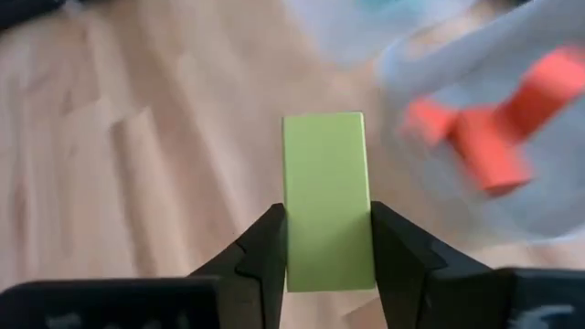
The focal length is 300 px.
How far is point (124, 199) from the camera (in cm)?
26.4
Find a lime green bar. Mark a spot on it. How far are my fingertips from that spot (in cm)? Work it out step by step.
Where the fingertips would meet: pixel (326, 215), depth ≈ 10.9 cm
Lime green bar: pixel (330, 266), depth ≈ 9.4 cm
Ahead = object depth − fingertip depth = 9.4 − 10.9 = -1.5 cm
Right of the fingertips ≈ 0.0 cm
Down from the fingertips ≈ 1.4 cm
Distance = √(ahead² + right² + down²) = √((-1.5)² + 0.0² + 1.4²) = 2.1 cm
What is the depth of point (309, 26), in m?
0.320
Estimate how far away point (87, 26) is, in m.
0.372
